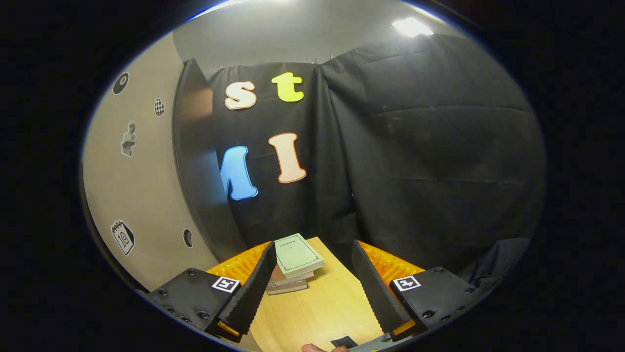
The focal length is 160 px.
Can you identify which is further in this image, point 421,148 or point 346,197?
point 346,197

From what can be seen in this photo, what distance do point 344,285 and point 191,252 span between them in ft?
1.704

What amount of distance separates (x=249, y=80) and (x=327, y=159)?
75.3cm

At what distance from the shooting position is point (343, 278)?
0.491 m

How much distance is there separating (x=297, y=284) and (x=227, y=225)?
0.359 meters

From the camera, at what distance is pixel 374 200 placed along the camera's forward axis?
778 millimetres

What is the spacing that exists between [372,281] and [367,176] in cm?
75.7

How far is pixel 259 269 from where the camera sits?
0.300 ft

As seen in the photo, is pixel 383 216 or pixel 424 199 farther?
pixel 383 216

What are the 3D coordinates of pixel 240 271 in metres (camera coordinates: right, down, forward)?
(-0.052, 0.075, 0.085)

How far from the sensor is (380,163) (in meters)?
0.727

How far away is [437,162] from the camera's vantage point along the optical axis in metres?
0.512

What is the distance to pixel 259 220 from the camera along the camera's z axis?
815 millimetres

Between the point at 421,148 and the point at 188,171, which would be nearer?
the point at 188,171

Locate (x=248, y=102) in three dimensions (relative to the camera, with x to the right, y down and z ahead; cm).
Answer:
(-36.7, -49.8, 73.0)

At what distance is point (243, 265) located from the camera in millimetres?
93

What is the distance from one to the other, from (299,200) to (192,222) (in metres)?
0.685

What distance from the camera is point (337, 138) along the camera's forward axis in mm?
877

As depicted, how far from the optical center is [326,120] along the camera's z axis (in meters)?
0.880

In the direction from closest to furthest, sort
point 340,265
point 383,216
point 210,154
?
point 210,154
point 340,265
point 383,216

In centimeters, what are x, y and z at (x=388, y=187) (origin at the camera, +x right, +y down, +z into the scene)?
(37.3, 4.3, 71.1)

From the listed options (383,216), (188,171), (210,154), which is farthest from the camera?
(383,216)

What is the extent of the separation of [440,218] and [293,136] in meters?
0.916
